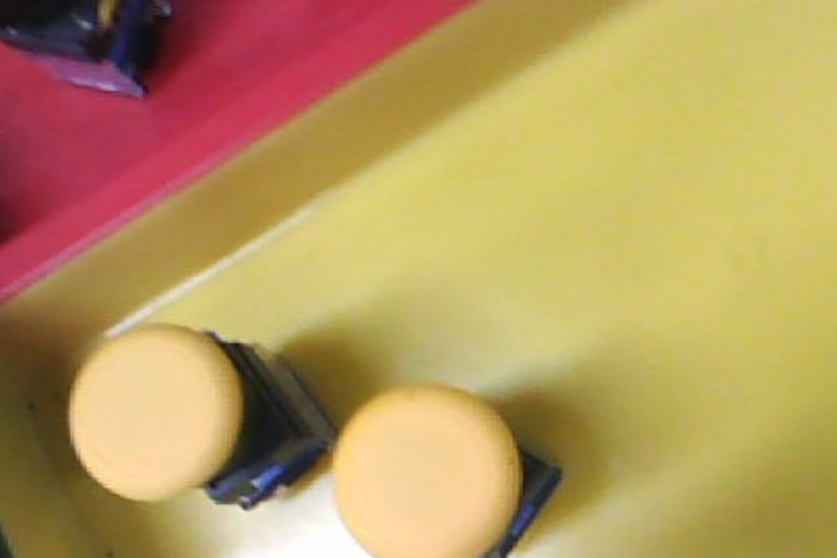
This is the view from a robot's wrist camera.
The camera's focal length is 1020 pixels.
The yellow tray near <711, 197> is the target; the vertical direction the yellow button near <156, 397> needs to travel in the image is up.
Carrying the yellow button to the yellow tray near <711, 197> means a horizontal move to the right in the frame.
